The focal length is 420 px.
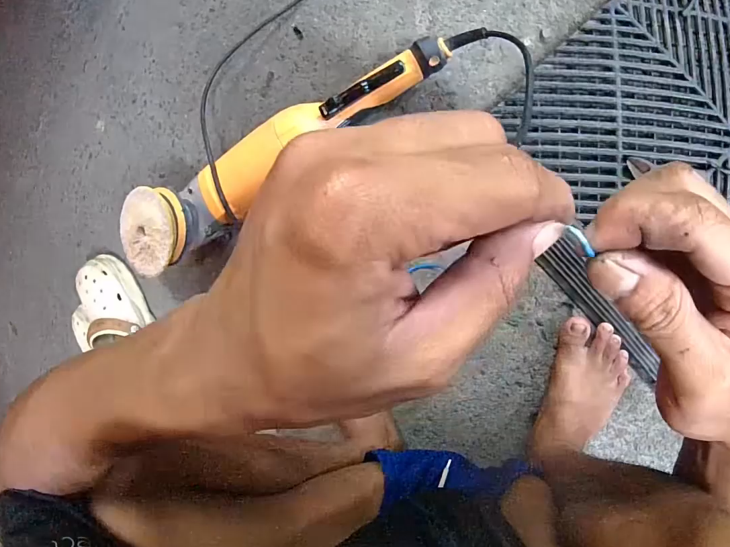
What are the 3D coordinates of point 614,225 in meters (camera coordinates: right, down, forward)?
(0.069, -0.015, 0.101)

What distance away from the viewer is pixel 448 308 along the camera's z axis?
10.2 centimetres

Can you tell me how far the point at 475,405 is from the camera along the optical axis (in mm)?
471

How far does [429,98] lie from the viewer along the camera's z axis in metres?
0.41

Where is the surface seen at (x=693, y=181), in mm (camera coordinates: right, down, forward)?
(99, -31, 95)

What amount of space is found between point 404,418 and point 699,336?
1.496 feet

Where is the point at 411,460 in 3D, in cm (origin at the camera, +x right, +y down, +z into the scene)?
(4.3, 19.8, 40.7)

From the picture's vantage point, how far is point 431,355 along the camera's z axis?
101mm

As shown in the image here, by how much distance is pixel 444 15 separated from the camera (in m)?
0.38

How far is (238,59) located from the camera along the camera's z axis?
0.48 metres

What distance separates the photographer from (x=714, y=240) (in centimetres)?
8.4

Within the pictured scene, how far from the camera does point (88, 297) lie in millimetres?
606

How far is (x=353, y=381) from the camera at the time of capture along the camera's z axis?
3.72 inches
